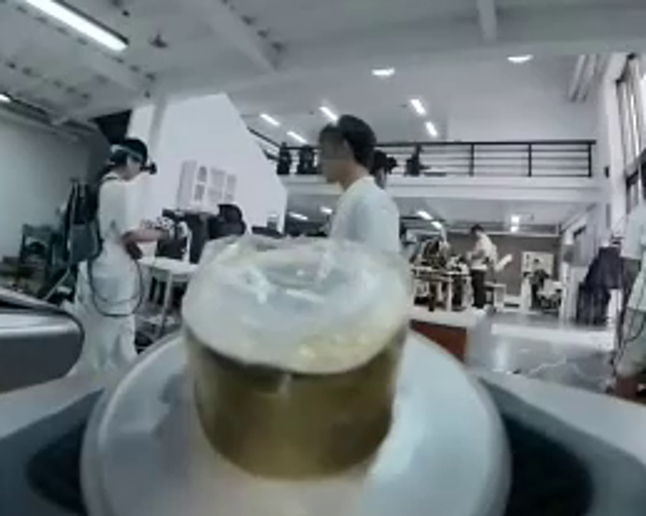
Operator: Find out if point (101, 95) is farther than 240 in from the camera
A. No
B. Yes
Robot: A.
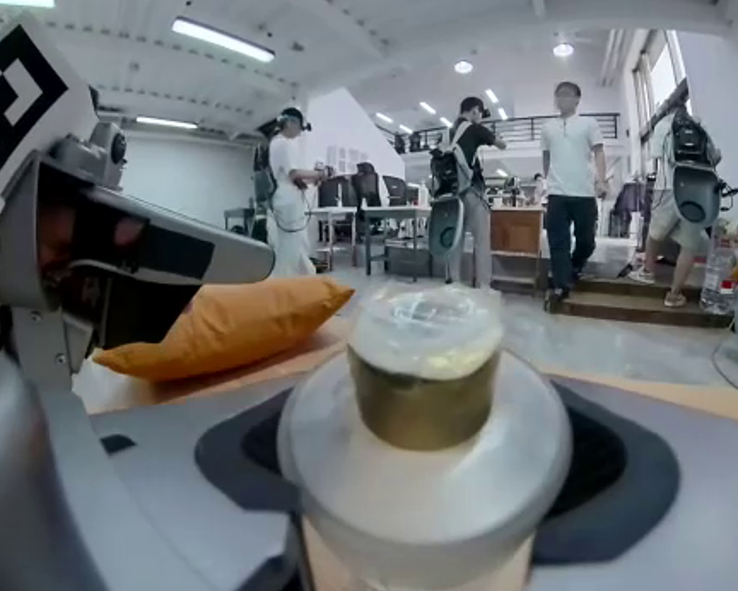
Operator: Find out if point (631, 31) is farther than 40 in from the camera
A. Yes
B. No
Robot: A.
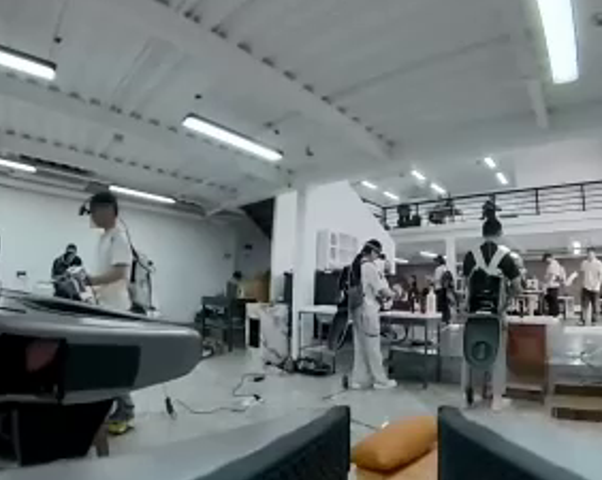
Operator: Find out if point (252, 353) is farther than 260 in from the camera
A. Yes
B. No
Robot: B.
